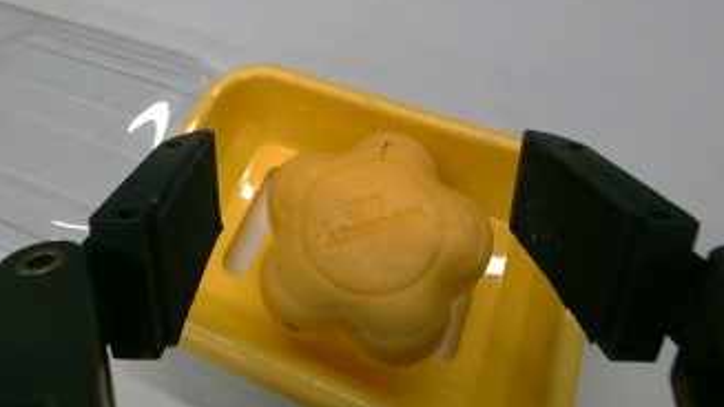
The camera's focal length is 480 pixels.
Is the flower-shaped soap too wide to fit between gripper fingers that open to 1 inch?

Yes

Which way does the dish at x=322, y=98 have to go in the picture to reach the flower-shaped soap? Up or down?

Down

